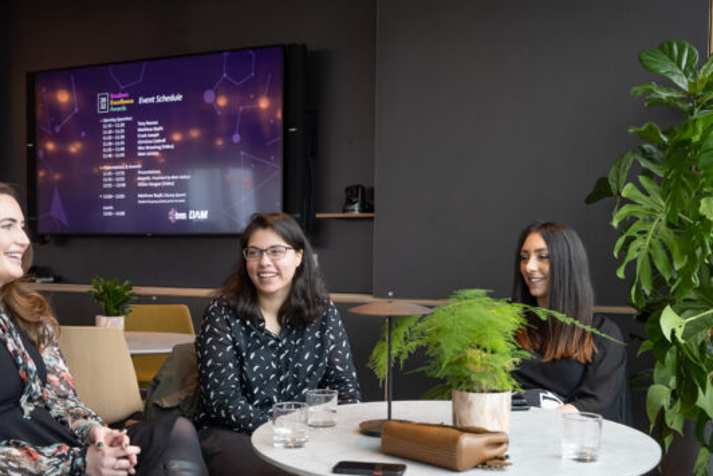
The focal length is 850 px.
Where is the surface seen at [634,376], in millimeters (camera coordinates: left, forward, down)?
(-1231, 3741, 614)

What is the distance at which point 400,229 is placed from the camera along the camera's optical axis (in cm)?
490

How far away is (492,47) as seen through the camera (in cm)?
468

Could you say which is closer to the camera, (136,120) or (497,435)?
(497,435)

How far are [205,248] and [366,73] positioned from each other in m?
1.59

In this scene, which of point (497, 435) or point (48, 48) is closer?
point (497, 435)

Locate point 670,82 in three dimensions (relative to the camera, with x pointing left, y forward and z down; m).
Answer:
(-1.56, 4.31, -0.76)

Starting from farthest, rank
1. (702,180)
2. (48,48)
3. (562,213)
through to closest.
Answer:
(48,48)
(562,213)
(702,180)

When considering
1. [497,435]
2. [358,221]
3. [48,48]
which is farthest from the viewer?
[48,48]

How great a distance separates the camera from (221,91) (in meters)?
5.53

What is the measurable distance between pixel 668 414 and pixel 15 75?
551 cm

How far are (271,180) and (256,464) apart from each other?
10.4 ft

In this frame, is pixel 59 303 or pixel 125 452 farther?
pixel 59 303

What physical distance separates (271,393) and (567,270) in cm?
115

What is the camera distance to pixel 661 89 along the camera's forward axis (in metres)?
3.82

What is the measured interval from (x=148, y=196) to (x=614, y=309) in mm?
3174

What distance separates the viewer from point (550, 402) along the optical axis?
273 centimetres

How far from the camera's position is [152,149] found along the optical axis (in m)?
5.78

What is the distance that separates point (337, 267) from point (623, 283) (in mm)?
1834

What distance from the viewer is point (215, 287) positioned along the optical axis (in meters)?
5.70

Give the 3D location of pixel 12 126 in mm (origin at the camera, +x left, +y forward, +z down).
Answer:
(2690, 6640, -863)

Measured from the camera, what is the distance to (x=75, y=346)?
298 centimetres

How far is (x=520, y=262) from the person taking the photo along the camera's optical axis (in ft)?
10.3
